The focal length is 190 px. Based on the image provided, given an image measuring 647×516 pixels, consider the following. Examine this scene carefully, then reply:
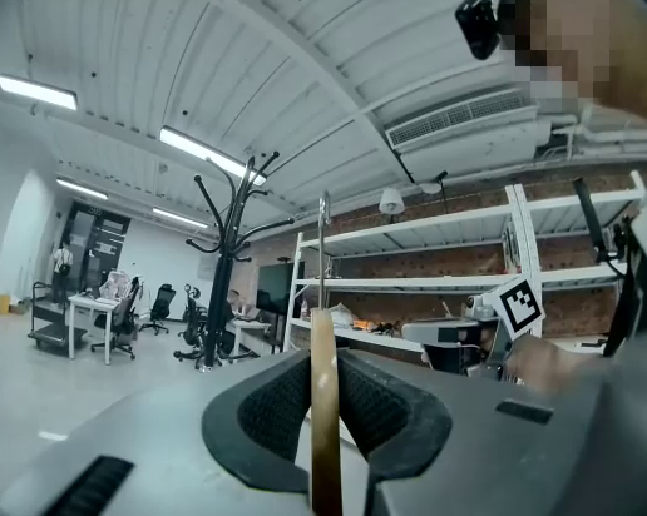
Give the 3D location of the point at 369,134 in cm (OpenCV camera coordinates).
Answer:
(41.4, -110.5, 150.5)

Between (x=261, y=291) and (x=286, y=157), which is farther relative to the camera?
(x=261, y=291)

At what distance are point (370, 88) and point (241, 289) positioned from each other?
14.836 feet

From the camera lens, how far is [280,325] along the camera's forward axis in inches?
110.28

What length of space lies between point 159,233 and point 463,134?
6.252 meters

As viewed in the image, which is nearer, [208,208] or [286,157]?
[286,157]

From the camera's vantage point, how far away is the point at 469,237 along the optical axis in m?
1.416

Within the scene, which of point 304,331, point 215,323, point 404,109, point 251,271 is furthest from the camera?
point 251,271

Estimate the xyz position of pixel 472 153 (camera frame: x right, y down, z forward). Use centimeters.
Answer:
(132.1, -92.8, 131.6)

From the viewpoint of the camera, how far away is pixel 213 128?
1689mm

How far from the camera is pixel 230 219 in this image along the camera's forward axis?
1.914 ft

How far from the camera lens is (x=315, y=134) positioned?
5.909 ft

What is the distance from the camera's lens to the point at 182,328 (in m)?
3.999

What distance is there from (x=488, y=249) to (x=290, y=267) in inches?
88.37

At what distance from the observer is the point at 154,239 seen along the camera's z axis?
3.983 metres

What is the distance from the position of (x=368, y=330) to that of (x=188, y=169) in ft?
9.603

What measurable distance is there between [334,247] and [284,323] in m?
1.449

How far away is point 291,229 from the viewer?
355.7 centimetres

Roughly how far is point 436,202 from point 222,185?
3164mm

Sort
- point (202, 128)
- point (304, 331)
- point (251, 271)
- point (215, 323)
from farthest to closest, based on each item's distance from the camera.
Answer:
point (251, 271)
point (304, 331)
point (202, 128)
point (215, 323)

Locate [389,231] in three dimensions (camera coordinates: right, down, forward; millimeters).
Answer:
(529, -217, 1475)

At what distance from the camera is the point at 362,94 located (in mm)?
1304

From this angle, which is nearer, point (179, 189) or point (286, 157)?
point (286, 157)
